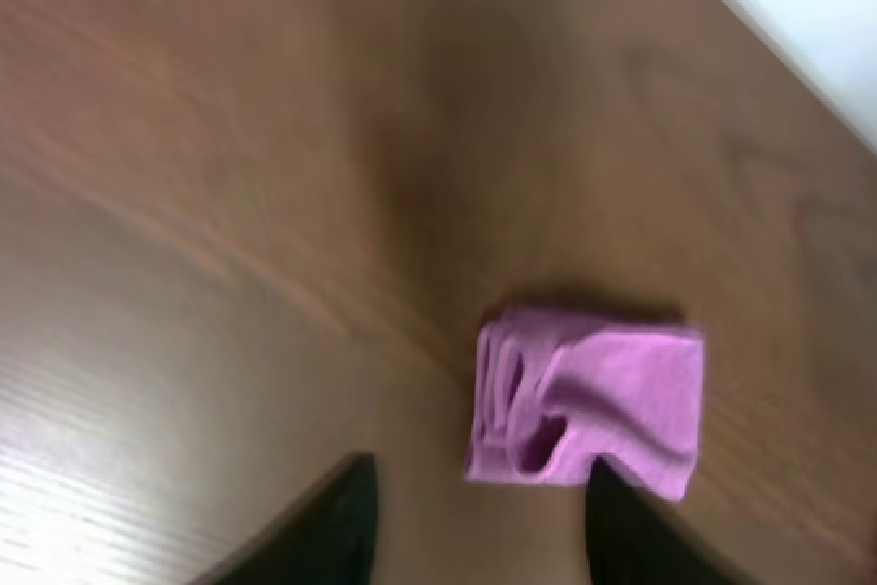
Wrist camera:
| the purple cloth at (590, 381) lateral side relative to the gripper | right |
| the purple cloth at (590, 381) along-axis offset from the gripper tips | 7.5 in |
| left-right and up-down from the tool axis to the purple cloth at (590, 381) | right: 2.7 in, down: 4.5 in |
